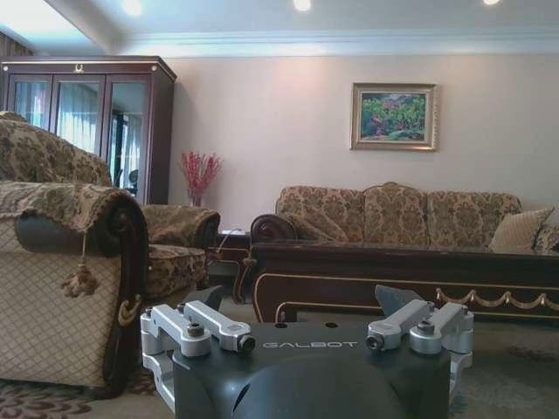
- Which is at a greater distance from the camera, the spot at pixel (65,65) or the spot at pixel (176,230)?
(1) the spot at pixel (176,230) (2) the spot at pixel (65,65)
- (2) the spot at pixel (65,65)
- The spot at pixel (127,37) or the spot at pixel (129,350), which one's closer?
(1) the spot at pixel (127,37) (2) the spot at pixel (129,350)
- (2) the spot at pixel (129,350)
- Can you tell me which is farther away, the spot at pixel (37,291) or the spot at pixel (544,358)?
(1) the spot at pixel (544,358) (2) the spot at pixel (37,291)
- (1) the spot at pixel (544,358)
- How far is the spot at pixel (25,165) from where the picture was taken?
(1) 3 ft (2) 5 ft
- (2) 5 ft
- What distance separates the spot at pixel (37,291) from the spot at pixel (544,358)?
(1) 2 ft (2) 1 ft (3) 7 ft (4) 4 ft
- (3) 7 ft
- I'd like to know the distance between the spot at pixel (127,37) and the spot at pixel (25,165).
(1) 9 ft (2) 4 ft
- (1) 9 ft
